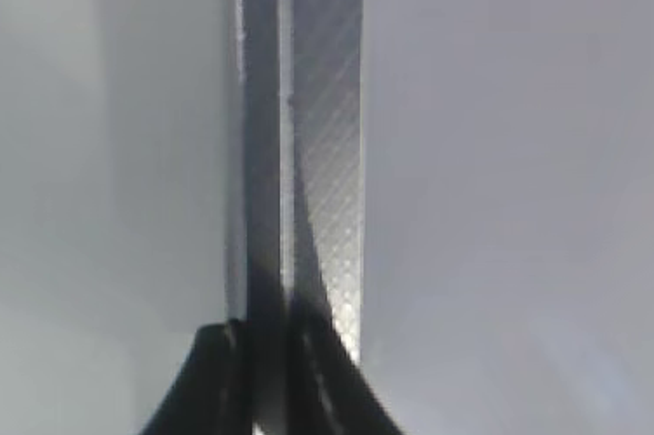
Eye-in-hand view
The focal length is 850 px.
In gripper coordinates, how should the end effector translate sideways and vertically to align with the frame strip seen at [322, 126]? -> right by 0.7 centimeters, up by 3.4 centimeters
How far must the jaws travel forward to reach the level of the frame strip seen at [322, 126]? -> 1.8 centimeters
